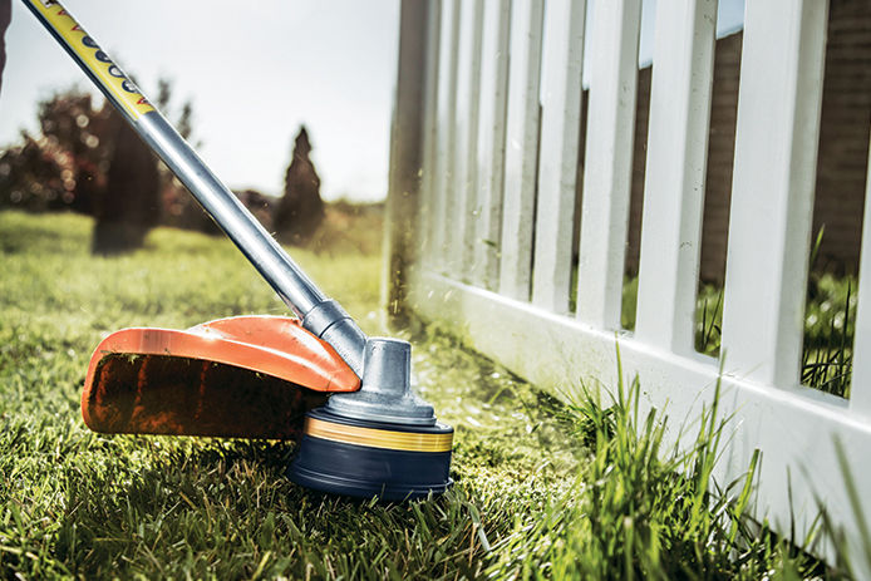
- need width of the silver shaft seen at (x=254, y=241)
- 0.9 inches
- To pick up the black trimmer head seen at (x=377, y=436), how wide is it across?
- 4.6 inches
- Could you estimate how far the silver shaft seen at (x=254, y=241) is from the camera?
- 35.2 inches
